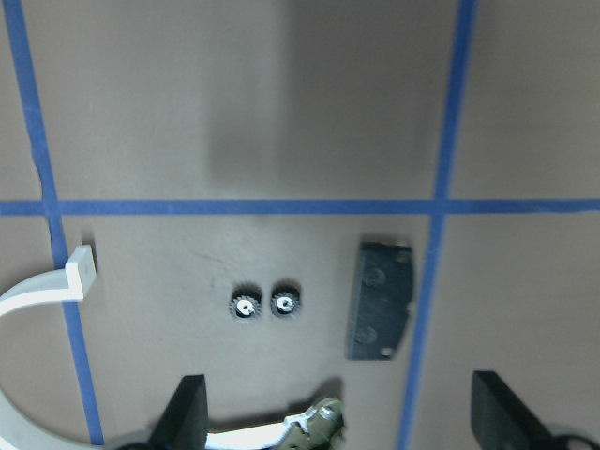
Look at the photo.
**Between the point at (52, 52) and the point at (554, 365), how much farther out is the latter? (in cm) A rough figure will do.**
10 centimetres

